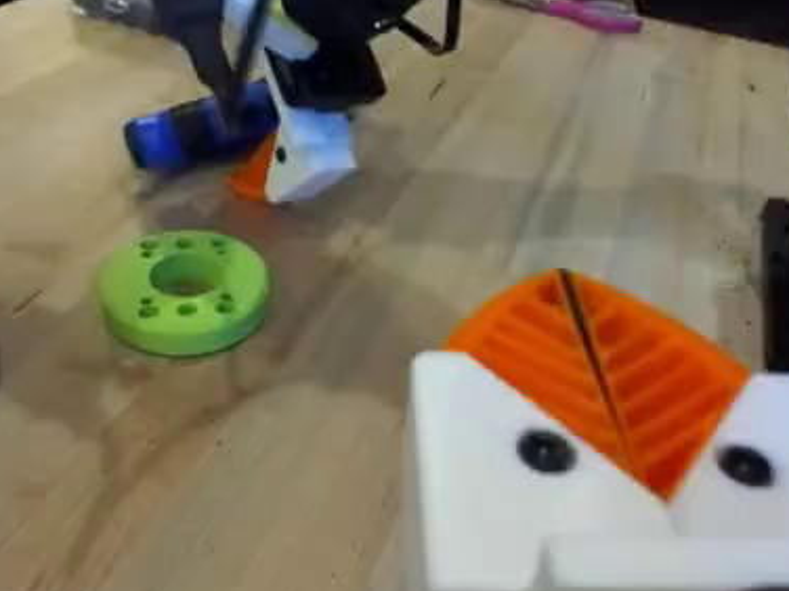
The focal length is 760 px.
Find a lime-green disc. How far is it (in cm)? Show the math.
Location: (183, 281)
Endpoints: (101, 293), (267, 293)
Span in the image = 267 − 101 = 166 px
True span ≈ 8.4 cm
Depth = focal length × true span ÷ span in the image = 760 × 8.4 ÷ 166 = 38.5 cm
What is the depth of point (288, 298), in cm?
43.3
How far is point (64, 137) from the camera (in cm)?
55.1
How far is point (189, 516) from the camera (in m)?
0.32
